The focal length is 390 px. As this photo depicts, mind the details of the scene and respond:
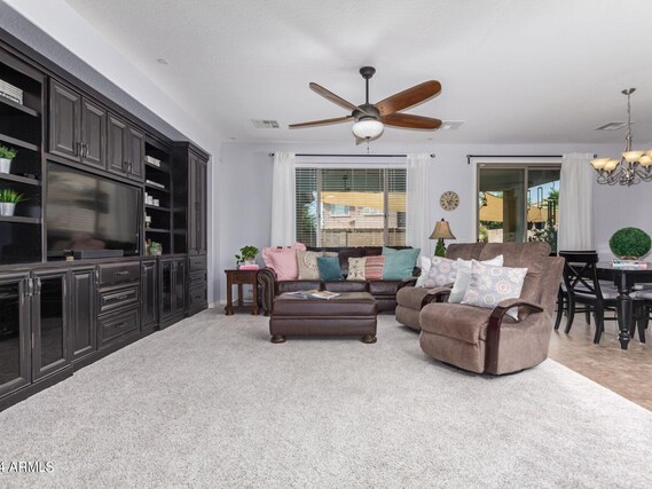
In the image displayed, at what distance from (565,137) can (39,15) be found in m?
6.84

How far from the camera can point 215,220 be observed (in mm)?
6412

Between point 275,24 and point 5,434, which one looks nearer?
point 5,434

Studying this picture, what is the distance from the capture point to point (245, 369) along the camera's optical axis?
3.01m

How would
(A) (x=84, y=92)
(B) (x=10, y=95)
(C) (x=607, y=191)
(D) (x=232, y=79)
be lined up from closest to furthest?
(B) (x=10, y=95), (A) (x=84, y=92), (D) (x=232, y=79), (C) (x=607, y=191)

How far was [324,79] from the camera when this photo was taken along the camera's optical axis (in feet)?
13.4

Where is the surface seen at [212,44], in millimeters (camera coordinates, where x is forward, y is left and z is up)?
(3406, 981, 1740)

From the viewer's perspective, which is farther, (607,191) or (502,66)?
(607,191)

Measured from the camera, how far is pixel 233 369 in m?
3.02

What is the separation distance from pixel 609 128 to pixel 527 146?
1.25 meters

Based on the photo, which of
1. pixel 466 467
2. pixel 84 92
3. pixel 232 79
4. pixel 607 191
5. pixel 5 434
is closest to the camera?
pixel 466 467

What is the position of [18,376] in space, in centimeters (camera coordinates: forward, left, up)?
(246, 188, -81)

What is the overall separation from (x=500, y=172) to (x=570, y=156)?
1.13 meters

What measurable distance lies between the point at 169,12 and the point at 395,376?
10.5 feet

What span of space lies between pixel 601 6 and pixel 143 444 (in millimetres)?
3998

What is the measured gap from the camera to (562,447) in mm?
1759

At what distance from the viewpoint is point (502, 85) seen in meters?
4.21

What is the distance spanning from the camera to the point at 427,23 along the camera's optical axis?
9.88 ft

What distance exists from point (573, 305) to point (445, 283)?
1.40 m

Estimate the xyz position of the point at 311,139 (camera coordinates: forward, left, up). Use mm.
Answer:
(6451, 242, 1749)

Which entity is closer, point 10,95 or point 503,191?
point 10,95

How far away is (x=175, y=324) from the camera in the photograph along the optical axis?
4.82 metres

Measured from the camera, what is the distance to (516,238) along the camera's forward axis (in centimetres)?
691
